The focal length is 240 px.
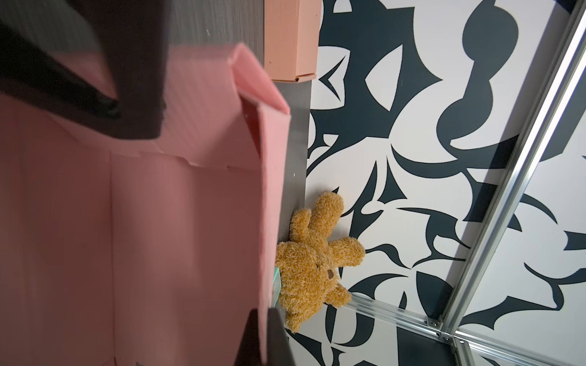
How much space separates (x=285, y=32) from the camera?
270 mm

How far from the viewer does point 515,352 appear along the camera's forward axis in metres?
0.688

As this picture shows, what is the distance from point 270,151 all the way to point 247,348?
0.056 meters

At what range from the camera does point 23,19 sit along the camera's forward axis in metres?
0.080

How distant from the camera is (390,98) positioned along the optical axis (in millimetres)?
543

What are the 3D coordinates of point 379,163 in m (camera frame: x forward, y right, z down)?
(0.604, 0.203, -0.044)

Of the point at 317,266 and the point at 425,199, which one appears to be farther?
the point at 425,199

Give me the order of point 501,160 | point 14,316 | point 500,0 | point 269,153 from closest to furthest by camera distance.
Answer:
point 269,153 → point 14,316 → point 500,0 → point 501,160

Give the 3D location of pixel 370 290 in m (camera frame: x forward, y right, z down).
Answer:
(0.766, 0.232, 0.312)

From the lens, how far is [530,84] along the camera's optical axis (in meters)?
0.479

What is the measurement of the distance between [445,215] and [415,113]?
0.243 meters

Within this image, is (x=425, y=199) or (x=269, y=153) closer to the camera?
(x=269, y=153)

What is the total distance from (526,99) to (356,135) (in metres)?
0.290

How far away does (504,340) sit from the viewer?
0.698 meters

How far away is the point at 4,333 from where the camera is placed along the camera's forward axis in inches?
3.24

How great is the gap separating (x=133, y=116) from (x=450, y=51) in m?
0.581

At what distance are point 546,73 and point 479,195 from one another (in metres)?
0.229

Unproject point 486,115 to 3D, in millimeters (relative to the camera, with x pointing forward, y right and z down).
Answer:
(514, 369, -123)

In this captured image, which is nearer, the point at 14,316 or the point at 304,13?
the point at 14,316

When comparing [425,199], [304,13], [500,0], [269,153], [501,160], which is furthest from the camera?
[425,199]

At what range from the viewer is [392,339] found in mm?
699

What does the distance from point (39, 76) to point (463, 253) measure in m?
0.775

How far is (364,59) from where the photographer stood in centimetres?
52.5
